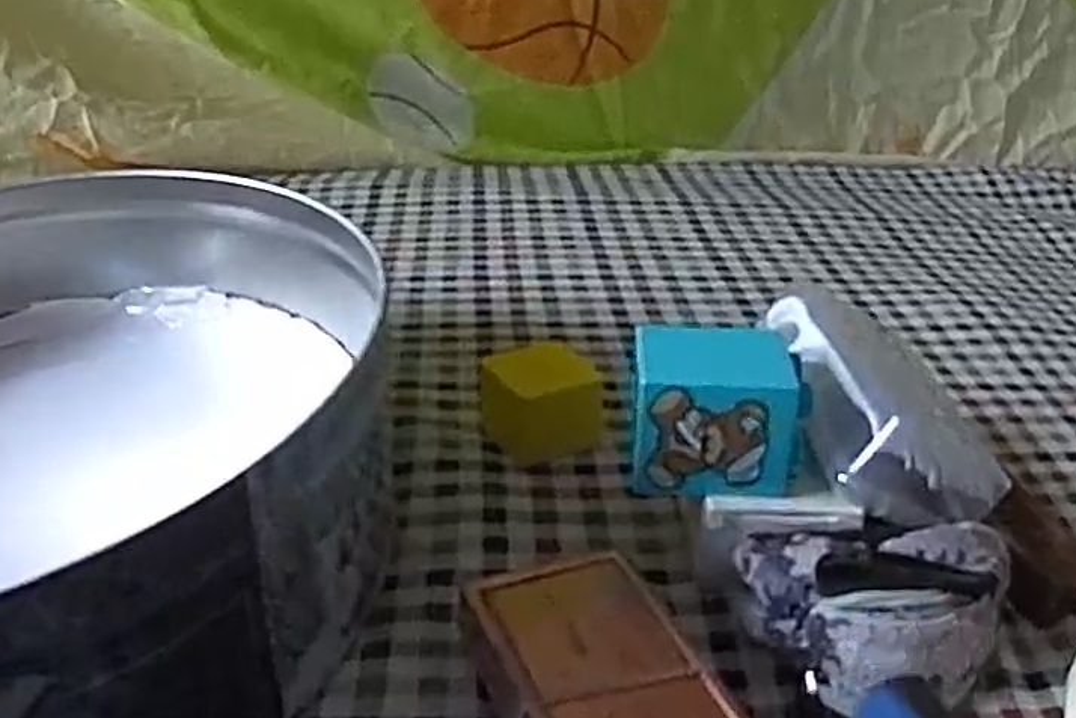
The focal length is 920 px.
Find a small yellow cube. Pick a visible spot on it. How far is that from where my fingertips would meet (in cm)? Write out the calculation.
Where the fingertips would meet: pixel (465, 663), depth: about 13.1 cm
Small yellow cube: pixel (540, 395), depth: about 26.7 cm
Forward = object depth - fingertip depth = 26.7 - 13.1 = 13.6 cm
Right of the fingertips: about 2.1 cm
Down from the fingertips: about -4.3 cm
Total distance = sqrt(forward^2 + right^2 + down^2) = sqrt(13.6^2 + 2.1^2 + (-4.3)^2) = 14.4 cm
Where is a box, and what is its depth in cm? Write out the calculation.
Pixel: (716, 403)
Edges: (632, 410), (800, 414)
Size in pixels = sqrt((800 - 632)^2 + (414 - 410)^2) = 168 px
Real size: about 4.0 cm
Depth = focal length * real size / size in pixels = 920 * 4.0 / 168 = 21.9 cm
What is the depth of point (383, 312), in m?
0.216
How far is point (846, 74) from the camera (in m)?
0.516
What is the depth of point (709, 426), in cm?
21.0
